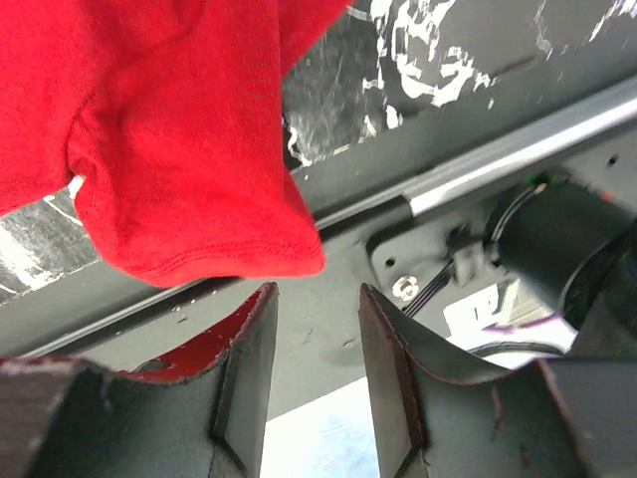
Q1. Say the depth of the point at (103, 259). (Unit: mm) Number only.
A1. 188

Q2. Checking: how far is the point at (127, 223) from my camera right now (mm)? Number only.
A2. 172

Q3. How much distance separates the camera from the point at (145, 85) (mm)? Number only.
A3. 150

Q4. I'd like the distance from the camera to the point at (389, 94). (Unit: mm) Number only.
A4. 182

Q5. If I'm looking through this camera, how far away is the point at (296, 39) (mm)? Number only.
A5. 158

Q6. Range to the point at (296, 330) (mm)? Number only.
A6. 239

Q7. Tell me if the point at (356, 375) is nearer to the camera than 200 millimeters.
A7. no

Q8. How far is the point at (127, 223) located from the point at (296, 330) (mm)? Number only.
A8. 115

